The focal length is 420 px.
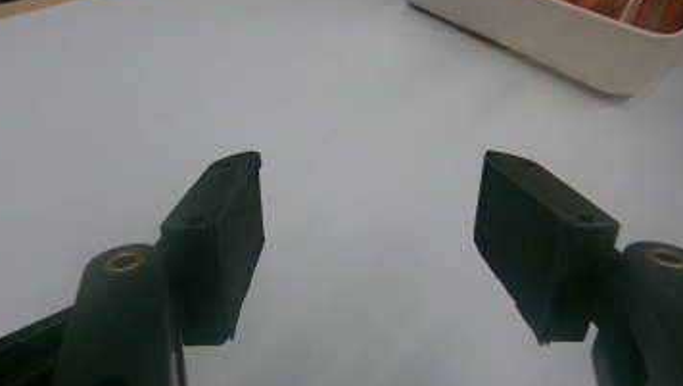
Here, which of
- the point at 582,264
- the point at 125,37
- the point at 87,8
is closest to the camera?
the point at 582,264

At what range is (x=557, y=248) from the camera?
7.9 cm

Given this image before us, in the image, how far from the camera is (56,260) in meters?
0.18

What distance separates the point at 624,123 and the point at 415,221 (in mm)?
184

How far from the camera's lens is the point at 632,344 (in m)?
0.06

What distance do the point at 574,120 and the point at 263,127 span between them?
210 mm

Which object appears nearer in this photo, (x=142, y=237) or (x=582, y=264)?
(x=582, y=264)

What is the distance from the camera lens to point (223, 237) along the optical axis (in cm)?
8.1

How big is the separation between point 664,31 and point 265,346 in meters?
0.32

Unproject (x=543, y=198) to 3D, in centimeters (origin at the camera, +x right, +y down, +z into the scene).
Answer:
(4.1, 0.1, 8.4)

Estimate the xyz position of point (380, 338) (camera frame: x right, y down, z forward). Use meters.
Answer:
(0.016, 0.060, 0.168)

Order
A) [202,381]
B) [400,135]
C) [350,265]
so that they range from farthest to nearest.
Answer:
[400,135]
[350,265]
[202,381]

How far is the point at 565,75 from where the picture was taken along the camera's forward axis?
32.3 centimetres

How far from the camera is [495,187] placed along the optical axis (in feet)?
0.33

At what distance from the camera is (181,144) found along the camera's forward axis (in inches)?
9.51

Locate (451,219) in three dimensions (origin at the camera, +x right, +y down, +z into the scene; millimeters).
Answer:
(57, 14, 216)

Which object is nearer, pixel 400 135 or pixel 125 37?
pixel 400 135

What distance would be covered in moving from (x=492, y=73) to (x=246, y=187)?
275mm

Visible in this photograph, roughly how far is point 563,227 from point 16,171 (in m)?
0.26

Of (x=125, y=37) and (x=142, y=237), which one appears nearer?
(x=142, y=237)

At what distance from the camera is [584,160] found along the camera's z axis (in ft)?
0.84

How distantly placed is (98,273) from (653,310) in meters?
0.09

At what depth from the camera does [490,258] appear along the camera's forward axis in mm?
103
